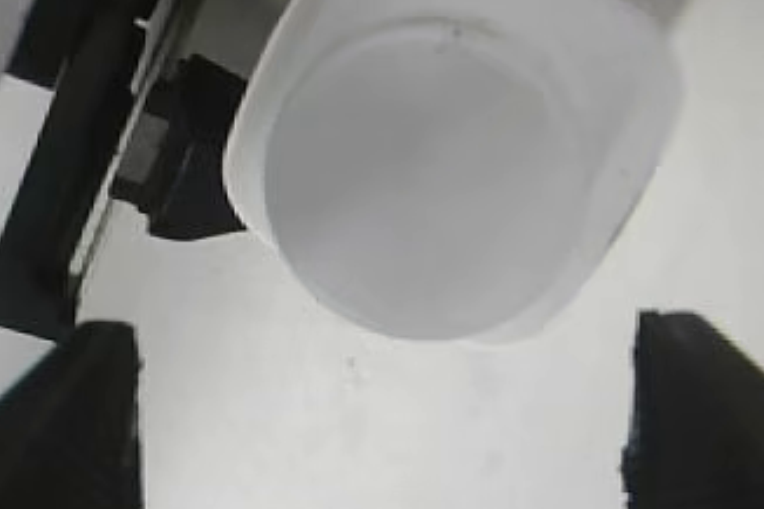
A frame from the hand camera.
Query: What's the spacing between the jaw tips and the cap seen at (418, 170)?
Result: 26 millimeters.
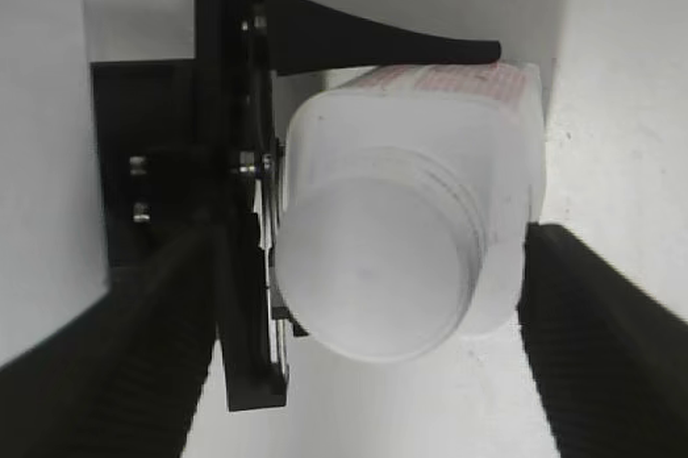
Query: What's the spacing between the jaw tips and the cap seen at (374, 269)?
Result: 11 millimeters.
